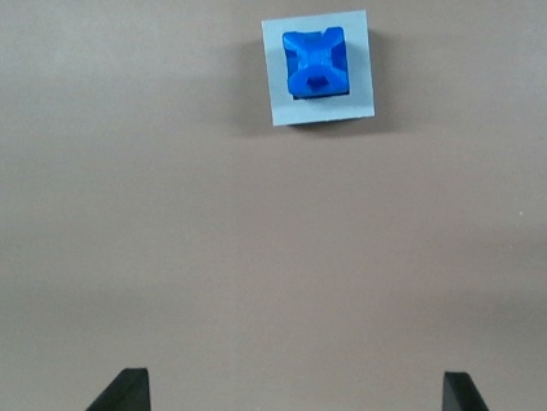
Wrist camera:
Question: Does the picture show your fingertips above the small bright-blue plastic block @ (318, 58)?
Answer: No.

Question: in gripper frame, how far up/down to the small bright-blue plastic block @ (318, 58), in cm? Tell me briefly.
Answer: Go 13.3 centimeters up.

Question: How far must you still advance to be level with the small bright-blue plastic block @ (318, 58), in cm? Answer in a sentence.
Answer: Along the tool axis, the small bright-blue plastic block @ (318, 58) sits beyond the tool tip by 26.8 centimeters.

